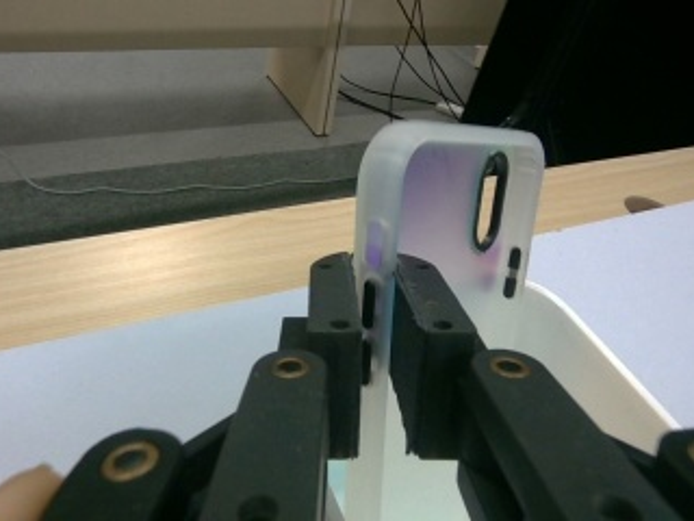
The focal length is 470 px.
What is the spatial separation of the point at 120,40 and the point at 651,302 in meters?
1.343

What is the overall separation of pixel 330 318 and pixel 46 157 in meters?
1.592

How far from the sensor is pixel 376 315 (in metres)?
0.105

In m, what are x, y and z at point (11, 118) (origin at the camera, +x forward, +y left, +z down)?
(1.472, 1.084, -0.459)

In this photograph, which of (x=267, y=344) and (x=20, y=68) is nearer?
(x=267, y=344)

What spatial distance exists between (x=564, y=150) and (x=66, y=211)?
4.541ft

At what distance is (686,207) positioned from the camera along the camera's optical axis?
1.379 ft

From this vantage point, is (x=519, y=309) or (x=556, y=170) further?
(x=556, y=170)

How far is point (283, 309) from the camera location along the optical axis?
26.6 centimetres

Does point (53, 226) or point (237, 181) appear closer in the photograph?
point (53, 226)

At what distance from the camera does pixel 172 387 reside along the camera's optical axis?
0.717ft

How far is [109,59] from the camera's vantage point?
1861mm

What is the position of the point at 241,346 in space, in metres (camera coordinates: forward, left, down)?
(0.241, 0.054, 0.044)

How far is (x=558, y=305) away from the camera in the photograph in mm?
144

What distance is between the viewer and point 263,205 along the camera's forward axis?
4.514 feet

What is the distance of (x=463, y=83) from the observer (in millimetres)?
1973

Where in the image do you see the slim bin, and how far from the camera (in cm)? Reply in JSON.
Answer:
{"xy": [621, 367], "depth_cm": 11.9}

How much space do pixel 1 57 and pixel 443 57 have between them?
69.05 inches

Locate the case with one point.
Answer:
(447, 270)
